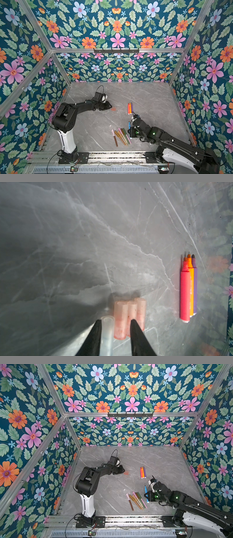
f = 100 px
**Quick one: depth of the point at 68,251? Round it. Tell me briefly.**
Around 9 cm.

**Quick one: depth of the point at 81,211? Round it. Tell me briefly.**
Around 9 cm.

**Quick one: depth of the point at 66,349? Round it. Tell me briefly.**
Around 9 cm.

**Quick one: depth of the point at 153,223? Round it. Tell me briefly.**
Around 14 cm.

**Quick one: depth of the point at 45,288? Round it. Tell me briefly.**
Around 8 cm.

